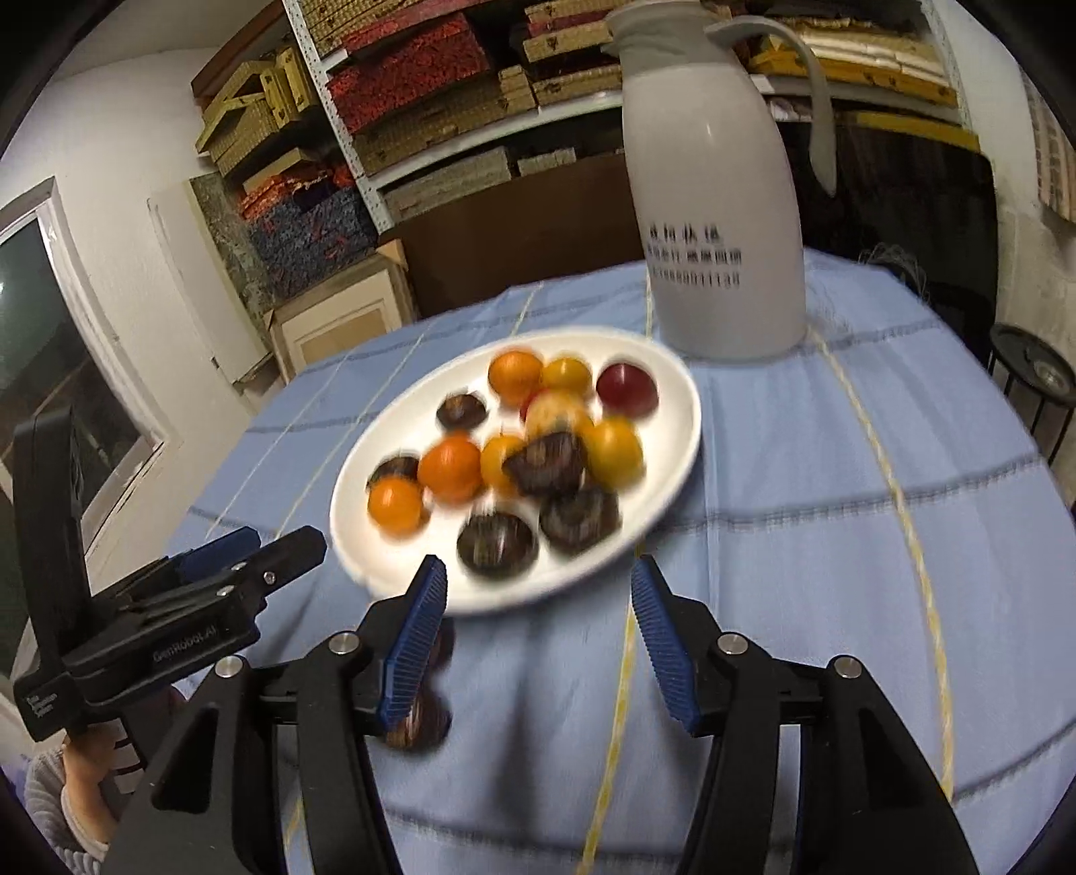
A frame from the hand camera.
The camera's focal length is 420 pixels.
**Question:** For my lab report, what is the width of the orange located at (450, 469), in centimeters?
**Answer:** 4.1 centimeters

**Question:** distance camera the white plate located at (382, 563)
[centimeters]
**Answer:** 23.5 centimeters

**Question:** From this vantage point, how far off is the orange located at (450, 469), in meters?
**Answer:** 0.248 meters

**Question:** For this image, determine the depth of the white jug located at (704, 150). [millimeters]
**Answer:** 201 millimeters

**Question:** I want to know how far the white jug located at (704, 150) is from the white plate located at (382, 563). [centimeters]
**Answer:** 33.8 centimeters

